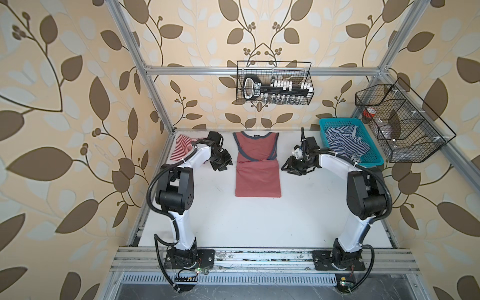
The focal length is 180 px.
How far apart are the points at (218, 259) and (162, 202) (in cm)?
40.3
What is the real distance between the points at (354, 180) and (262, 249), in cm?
49.2
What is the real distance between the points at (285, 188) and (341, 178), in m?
0.405
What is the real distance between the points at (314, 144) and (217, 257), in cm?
62.9
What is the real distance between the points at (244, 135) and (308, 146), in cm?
48.8
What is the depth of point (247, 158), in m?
1.075
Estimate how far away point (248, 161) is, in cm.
104.7
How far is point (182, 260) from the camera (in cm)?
69.2
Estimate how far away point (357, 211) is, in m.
0.525
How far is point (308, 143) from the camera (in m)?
0.800
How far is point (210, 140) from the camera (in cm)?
79.6
